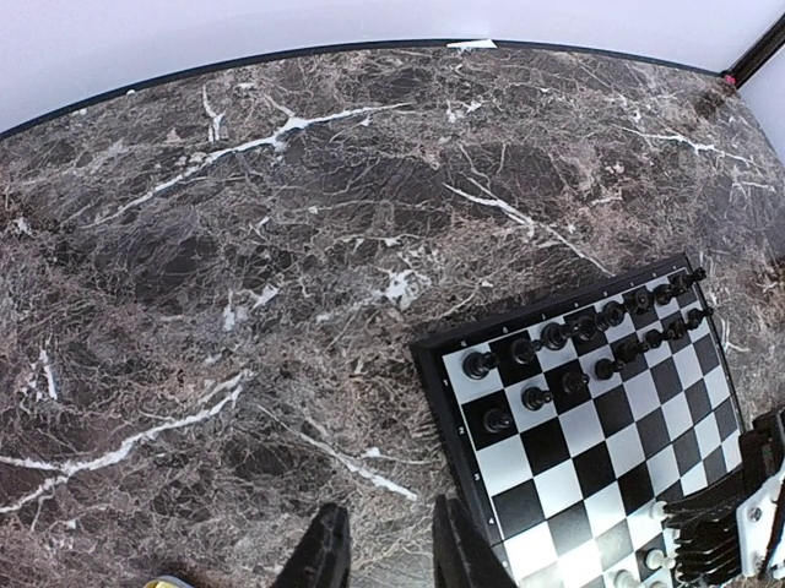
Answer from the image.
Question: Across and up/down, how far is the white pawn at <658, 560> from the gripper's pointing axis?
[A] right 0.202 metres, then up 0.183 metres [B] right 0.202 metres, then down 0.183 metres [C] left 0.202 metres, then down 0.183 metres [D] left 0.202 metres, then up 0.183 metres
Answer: B

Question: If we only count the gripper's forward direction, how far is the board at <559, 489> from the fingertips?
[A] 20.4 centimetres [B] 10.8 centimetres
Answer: B

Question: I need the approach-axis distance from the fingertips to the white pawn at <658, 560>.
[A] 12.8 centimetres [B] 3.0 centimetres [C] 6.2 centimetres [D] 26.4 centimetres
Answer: C

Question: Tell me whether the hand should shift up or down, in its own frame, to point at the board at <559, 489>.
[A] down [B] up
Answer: A

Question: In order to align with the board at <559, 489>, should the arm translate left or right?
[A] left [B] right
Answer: B

